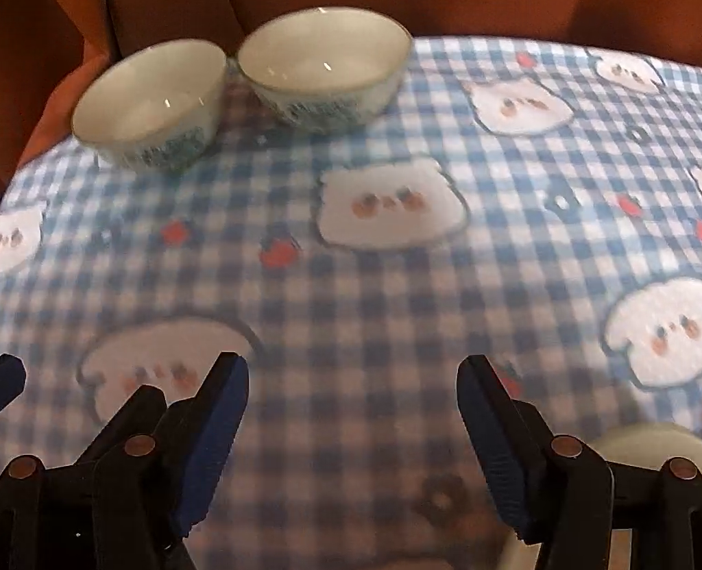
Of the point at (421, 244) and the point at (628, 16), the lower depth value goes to the point at (421, 244).
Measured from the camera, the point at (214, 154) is 313mm away.
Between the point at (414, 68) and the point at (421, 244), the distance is 195mm.
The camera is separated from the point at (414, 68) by 352mm.
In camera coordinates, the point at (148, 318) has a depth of 249mm.
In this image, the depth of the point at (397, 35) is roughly 273mm.
